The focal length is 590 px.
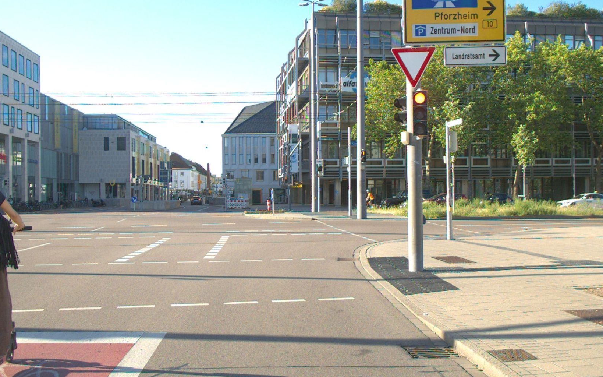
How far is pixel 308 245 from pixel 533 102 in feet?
148

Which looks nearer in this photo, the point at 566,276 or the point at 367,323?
the point at 367,323

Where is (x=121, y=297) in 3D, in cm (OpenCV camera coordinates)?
(-259, 149, 853)

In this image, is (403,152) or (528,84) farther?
(403,152)

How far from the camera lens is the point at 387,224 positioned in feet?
83.8

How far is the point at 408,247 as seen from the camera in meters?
15.8

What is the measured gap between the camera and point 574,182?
72796 mm

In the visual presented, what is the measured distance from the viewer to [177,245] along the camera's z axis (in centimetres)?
1682

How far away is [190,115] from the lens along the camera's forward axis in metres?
33.6

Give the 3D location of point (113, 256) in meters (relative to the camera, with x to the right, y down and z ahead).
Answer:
(-4.38, 1.51, 13.74)

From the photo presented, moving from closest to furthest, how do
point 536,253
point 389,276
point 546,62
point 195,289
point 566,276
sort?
point 195,289 → point 566,276 → point 389,276 → point 536,253 → point 546,62

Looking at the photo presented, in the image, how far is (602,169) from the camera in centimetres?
7047

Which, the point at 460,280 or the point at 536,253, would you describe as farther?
the point at 536,253

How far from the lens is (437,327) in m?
6.71

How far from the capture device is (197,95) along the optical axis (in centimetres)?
3393

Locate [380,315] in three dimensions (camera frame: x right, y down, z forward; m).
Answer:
(0.98, 1.50, 7.38)

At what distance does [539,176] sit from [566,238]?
60398 mm

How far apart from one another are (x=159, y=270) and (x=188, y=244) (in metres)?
5.96

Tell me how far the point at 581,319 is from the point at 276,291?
13.8 ft

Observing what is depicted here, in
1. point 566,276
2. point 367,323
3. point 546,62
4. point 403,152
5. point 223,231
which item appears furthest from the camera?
point 403,152

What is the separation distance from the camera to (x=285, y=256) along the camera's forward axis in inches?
541

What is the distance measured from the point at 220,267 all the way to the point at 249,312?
452 centimetres

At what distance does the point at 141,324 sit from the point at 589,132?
6475 cm
